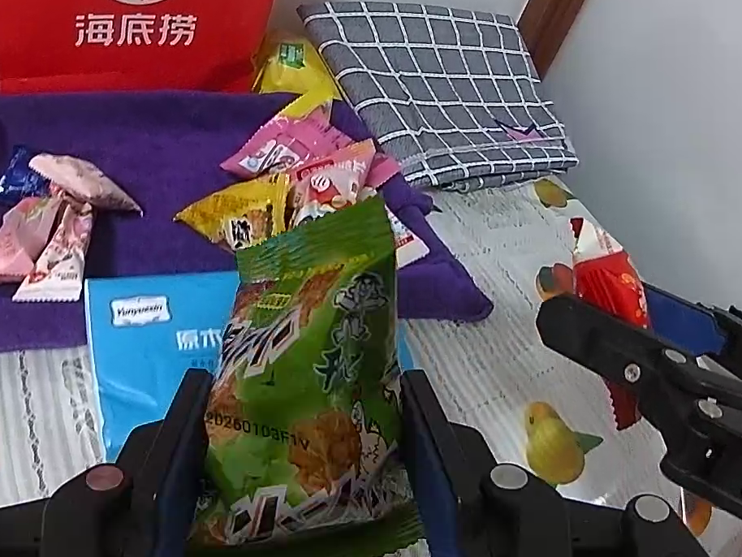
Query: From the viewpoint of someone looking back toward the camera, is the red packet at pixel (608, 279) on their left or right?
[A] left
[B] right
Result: A
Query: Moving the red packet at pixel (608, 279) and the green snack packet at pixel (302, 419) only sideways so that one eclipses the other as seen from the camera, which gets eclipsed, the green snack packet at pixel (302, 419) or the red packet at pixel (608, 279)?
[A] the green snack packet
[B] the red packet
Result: B
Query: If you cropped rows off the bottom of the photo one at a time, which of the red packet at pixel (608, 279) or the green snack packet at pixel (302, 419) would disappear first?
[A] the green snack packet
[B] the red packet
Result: A
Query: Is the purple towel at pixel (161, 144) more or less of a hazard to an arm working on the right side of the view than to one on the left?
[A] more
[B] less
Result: B
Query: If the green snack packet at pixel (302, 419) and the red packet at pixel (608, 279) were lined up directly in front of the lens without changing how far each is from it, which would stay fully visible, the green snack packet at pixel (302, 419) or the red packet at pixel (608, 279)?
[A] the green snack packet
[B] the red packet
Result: A
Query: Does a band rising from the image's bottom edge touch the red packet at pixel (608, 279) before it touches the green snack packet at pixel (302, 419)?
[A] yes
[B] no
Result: B
